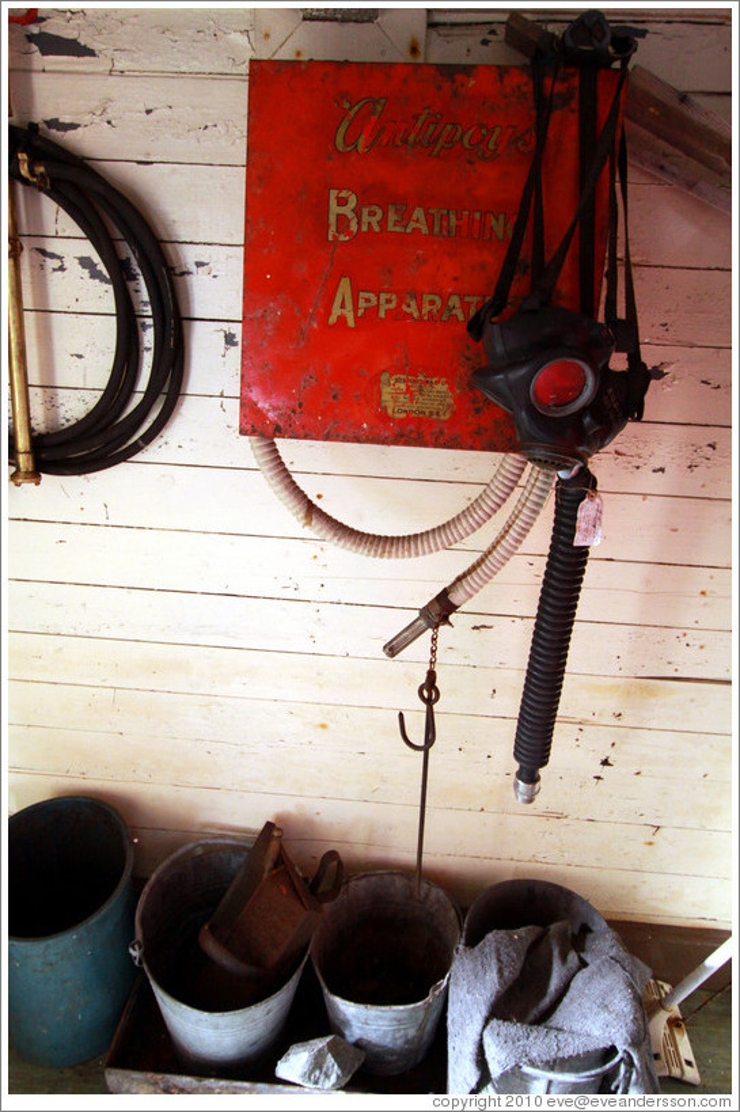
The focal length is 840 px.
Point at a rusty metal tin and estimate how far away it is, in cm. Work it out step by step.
Location: (390, 243)
Edges: (319, 439), (455, 67)
Size in pixels = sqrt((455 - 319)**2 + (439 - 67)**2) = 396 px
Physical size ~ 43.5 cm
Distance = focal length * physical size / size in pixels = 840 * 43.5 / 396 = 92.3 cm
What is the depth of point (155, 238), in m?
1.12
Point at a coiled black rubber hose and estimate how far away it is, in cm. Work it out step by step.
Location: (166, 360)
Edges: (82, 159), (131, 455)
Size in pixels = sqrt((131 - 82)**2 + (455 - 159)**2) = 300 px
Physical size ~ 40.4 cm
Distance = focal length * physical size / size in pixels = 840 * 40.4 / 300 = 113.1 cm
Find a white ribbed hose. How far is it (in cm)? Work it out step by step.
Location: (428, 536)
Edges: (276, 496), (523, 539)
Size in pixels = sqrt((523 - 276)**2 + (539 - 496)**2) = 251 px
Physical size ~ 30.9 cm
Distance = focal length * physical size / size in pixels = 840 * 30.9 / 251 = 103.4 cm
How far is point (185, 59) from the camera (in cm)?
107.5
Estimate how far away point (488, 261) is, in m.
0.93
